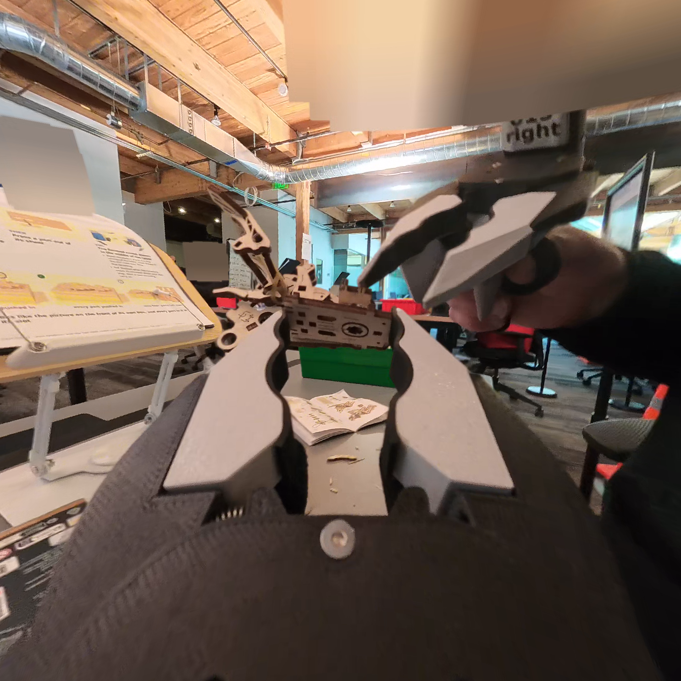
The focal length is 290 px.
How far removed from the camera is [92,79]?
250.7cm

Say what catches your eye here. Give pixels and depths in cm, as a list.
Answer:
- wooden model [339,328]: 13.4 cm
- green bin [346,365]: 74.0 cm
- stand [47,419]: 31.2 cm
- open booklet [339,410]: 55.5 cm

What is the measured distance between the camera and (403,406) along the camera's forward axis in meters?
0.08

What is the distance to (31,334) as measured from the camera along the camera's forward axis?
0.28 metres

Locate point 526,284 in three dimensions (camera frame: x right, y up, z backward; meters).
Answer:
(0.121, 0.036, -0.185)

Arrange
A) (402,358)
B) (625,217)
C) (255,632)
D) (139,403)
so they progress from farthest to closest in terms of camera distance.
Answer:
(625,217) > (139,403) > (402,358) > (255,632)

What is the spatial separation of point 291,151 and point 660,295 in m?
5.28

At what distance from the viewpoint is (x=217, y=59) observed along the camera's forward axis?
10.417ft

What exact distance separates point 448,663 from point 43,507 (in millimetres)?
440

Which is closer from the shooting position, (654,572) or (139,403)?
(654,572)

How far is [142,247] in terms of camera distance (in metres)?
0.49

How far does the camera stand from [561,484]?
0.06 meters

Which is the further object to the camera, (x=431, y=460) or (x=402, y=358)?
(x=402, y=358)

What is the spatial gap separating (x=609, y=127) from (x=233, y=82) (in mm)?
4157

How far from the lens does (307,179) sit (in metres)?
4.44

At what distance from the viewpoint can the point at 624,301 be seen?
22.0 cm

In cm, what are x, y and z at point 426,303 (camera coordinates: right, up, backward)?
(3.9, 1.7, -13.0)

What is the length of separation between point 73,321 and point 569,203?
0.45 metres
